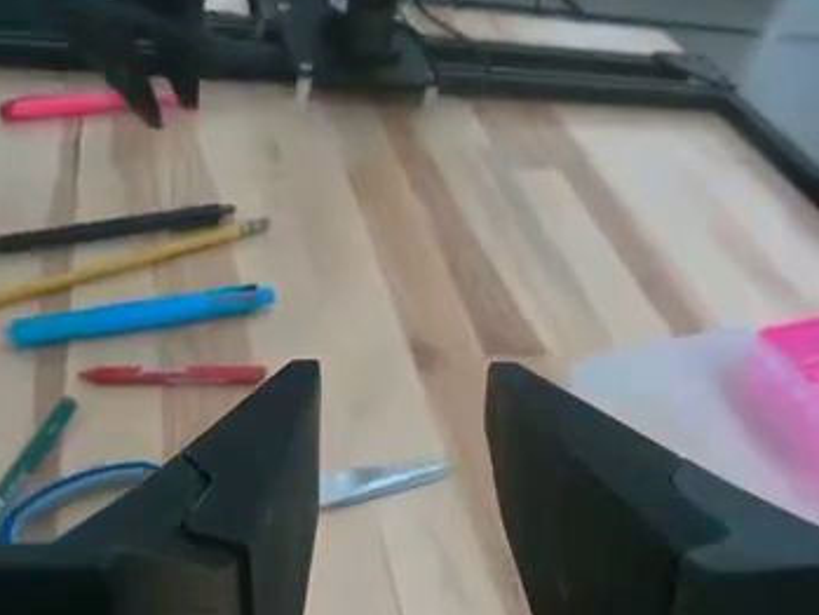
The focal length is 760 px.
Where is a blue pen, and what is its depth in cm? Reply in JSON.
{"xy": [172, 311], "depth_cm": 39.3}
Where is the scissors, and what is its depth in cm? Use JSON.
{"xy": [355, 487], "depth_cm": 34.3}
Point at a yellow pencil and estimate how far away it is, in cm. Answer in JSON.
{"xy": [193, 242], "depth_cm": 44.3}
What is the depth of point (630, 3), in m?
3.43
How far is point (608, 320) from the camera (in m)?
0.47
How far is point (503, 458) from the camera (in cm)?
9.7
